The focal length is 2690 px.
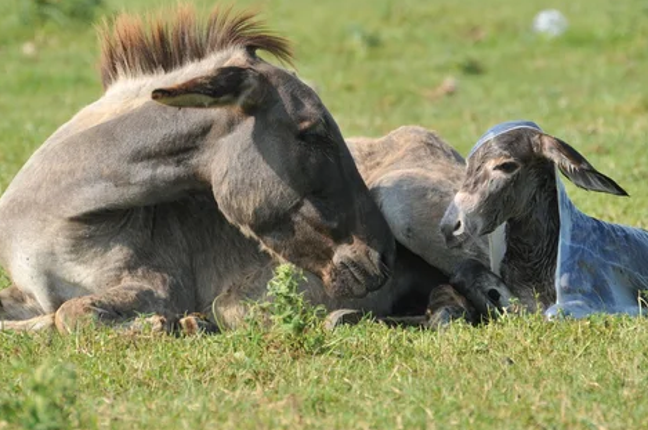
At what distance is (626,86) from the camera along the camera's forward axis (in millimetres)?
29224

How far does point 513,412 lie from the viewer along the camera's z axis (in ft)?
32.9

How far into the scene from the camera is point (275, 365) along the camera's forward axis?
11.6 meters

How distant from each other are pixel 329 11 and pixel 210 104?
85.4 ft

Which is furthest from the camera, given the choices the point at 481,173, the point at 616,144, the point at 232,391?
the point at 616,144

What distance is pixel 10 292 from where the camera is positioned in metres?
14.2

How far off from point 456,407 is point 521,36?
25074 millimetres

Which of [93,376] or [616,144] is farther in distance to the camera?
[616,144]

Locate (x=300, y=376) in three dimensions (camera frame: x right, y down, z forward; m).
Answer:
(-0.10, 0.67, 11.23)

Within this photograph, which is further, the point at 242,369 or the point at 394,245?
the point at 394,245

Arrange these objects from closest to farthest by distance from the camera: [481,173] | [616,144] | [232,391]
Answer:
[232,391] < [481,173] < [616,144]

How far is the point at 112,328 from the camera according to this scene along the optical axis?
12.8 meters

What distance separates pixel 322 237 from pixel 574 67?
1886cm

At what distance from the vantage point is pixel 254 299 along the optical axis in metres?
14.0

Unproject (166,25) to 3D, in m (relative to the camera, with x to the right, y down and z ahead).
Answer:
(-0.82, -0.99, 14.03)

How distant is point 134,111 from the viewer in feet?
44.6

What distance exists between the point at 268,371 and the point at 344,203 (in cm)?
205

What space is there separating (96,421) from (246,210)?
3.55 metres

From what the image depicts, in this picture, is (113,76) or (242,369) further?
(113,76)

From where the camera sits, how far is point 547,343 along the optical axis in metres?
12.1

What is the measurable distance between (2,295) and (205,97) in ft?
6.61

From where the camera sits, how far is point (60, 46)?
34446 millimetres

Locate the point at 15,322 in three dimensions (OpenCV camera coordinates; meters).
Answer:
(-1.56, 0.54, 13.62)
